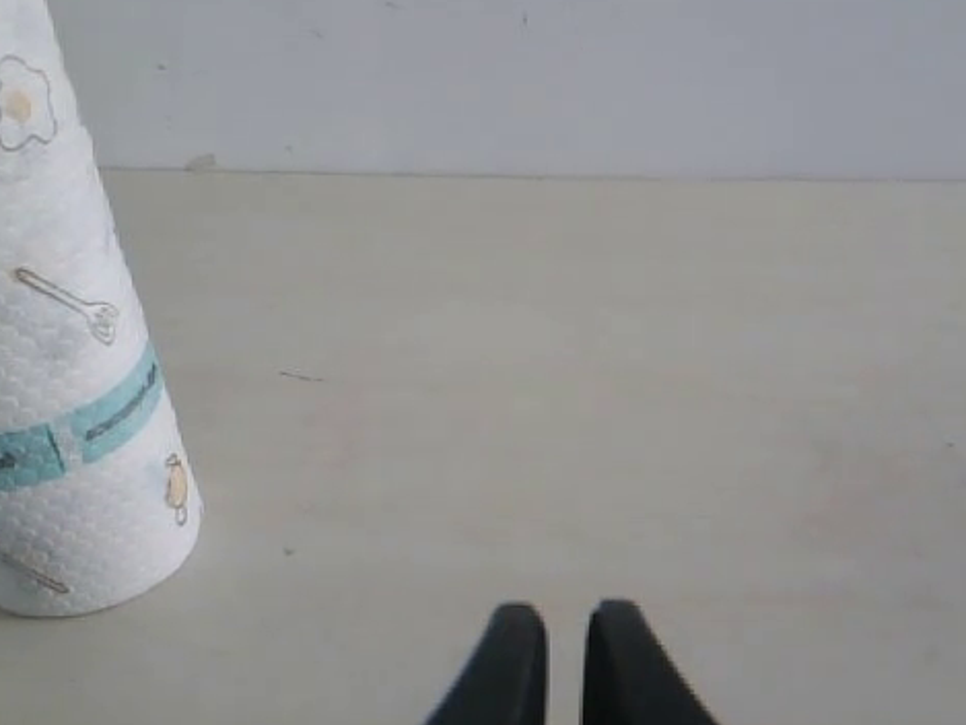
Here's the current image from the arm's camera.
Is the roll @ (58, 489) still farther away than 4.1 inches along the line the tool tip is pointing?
Yes

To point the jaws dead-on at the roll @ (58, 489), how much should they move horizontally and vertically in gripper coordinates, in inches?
Left: 6.3 inches, down: 2.6 inches

